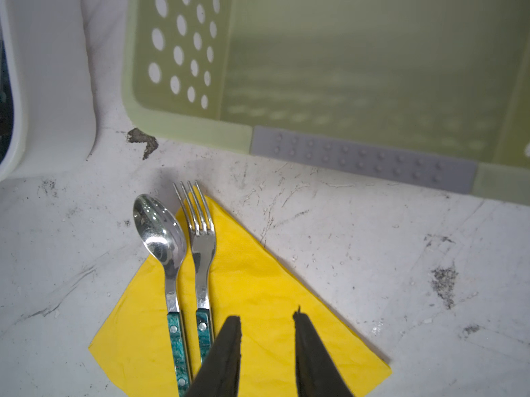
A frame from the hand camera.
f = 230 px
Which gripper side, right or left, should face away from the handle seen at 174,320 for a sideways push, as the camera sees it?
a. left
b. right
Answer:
b
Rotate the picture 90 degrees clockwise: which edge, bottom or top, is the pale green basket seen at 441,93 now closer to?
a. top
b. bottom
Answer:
b
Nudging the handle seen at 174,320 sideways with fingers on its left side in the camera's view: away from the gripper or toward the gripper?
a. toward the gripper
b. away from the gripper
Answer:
a
